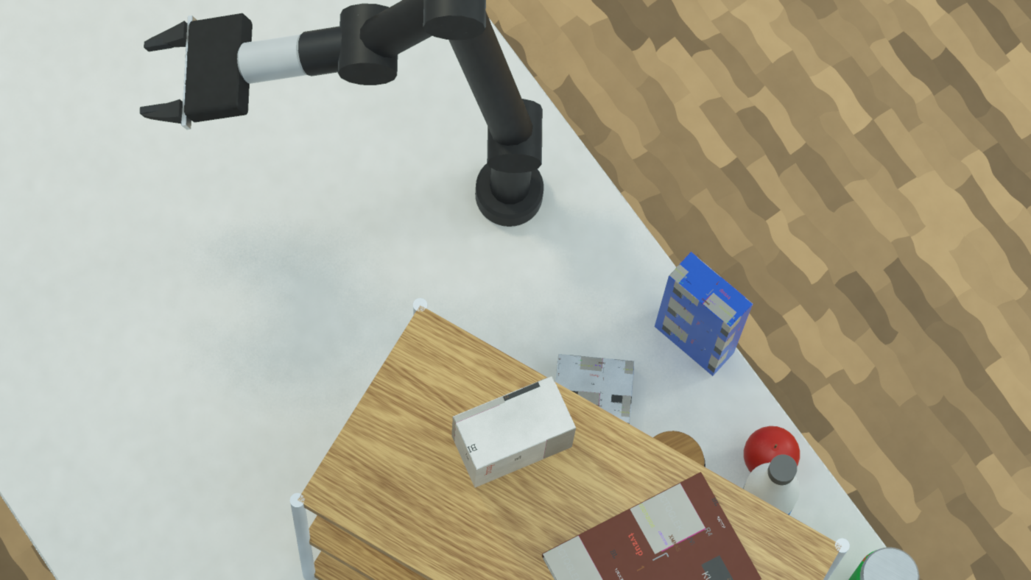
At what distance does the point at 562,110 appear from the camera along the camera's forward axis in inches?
158.89

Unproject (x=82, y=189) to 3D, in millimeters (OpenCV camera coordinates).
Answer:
(-515, -119, 3297)

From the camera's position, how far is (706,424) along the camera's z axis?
3235mm

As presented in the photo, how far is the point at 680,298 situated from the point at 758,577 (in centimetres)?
42.7

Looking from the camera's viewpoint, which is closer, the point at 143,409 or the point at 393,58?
the point at 393,58

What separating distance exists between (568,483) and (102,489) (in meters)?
0.63

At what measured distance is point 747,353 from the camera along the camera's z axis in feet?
12.90

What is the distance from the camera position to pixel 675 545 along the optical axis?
9.224 feet

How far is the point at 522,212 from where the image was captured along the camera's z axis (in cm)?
327.1

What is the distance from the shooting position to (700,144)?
4027 mm

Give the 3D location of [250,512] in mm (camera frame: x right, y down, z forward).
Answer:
(-304, 255, 3183)

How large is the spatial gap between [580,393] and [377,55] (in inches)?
21.65

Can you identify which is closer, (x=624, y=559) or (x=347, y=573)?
(x=624, y=559)

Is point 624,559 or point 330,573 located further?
point 330,573

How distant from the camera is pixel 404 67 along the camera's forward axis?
336.1cm

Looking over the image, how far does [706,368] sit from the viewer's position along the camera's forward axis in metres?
3.25

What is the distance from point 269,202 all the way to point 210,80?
0.39 metres
